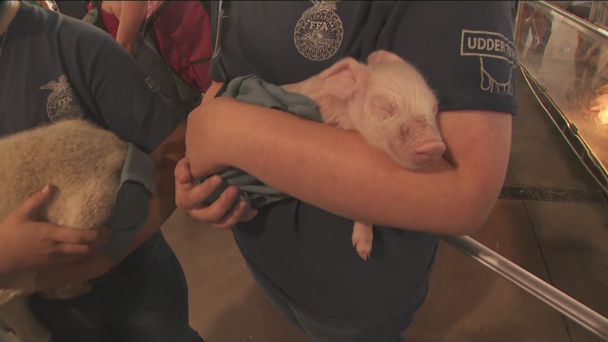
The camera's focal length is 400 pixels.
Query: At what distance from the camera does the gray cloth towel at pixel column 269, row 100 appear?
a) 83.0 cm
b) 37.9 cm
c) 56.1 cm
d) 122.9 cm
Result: b)
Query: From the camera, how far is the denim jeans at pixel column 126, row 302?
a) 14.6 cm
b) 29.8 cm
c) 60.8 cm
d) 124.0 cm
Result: c)
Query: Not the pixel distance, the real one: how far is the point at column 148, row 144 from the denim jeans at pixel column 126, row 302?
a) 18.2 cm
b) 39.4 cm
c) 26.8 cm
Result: c)
